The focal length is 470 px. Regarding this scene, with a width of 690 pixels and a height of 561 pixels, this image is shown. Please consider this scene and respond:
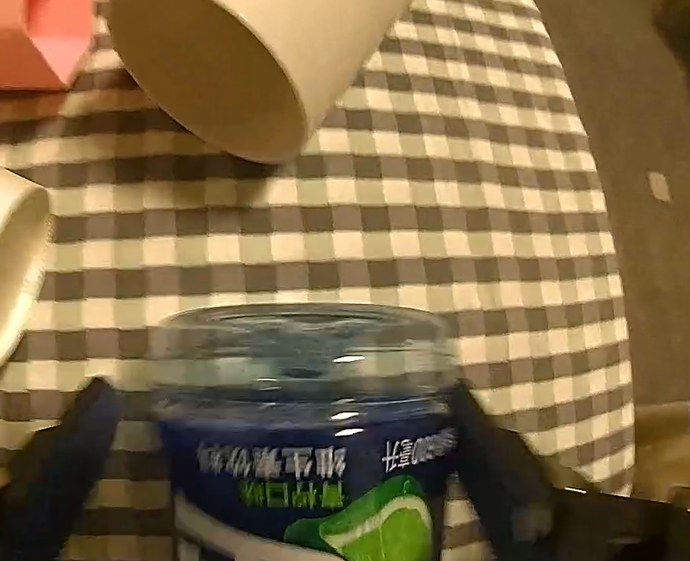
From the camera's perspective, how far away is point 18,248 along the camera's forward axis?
106 millimetres

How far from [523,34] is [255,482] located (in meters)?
0.222

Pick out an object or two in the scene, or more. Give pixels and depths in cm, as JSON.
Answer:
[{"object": "blue lime-printed label", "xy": [300, 508], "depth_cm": 7.4}]

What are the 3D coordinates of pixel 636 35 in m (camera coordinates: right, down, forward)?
(0.900, -0.695, 1.074)

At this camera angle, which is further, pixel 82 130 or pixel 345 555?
pixel 82 130

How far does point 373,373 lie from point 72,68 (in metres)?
0.142

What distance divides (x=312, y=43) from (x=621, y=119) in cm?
112.9

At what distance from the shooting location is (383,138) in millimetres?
164

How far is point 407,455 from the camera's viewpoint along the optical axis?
0.082 metres

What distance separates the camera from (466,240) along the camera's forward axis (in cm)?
16.5

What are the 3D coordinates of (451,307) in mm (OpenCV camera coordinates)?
(36, 9, 159)

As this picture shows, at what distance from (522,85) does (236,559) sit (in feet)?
0.671

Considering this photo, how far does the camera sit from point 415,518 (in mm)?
82

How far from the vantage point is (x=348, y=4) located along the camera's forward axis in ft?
0.348

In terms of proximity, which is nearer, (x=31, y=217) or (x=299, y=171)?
(x=31, y=217)

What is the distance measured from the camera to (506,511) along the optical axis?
76mm

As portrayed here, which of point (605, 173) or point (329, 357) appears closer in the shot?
point (329, 357)

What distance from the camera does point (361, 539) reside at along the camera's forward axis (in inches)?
2.95
